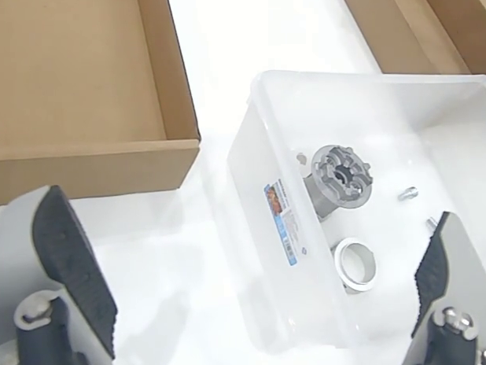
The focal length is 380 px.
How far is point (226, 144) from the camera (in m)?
0.350
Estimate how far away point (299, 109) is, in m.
0.321
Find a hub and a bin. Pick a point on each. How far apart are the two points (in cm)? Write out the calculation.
Hub: pixel (342, 175), depth ≈ 31.0 cm
Bin: pixel (447, 121), depth ≈ 41.6 cm
Offset in the image plane ≈ 16.4 cm
Depth offset = 41.6 − 31.0 = 10.6 cm
Straight-line distance = √(offset in the image plane² + depth offset²) = √(16.4² + 10.6²) = 19.5 cm
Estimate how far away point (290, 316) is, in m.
0.282
